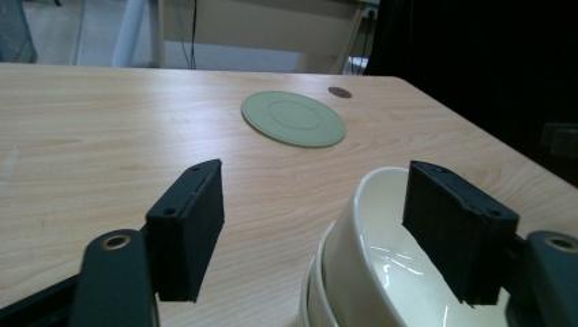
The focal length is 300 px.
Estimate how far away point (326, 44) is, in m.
1.90
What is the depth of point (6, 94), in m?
0.34
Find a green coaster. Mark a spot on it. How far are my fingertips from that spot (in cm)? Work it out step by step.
Where the fingertips would meet: at (314, 183), depth ~ 11.4 cm
Green coaster: at (285, 115), depth ~ 44.4 cm
Ahead = object depth - fingertip depth = 44.4 - 11.4 = 33.0 cm
Right of the fingertips ~ -1.5 cm
Down from the fingertips ~ -8.0 cm
Straight-line distance = sqrt(ahead**2 + right**2 + down**2) = sqrt(33.0**2 + (-1.5)**2 + (-8.0)**2) = 34.0 cm
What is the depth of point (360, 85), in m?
0.64
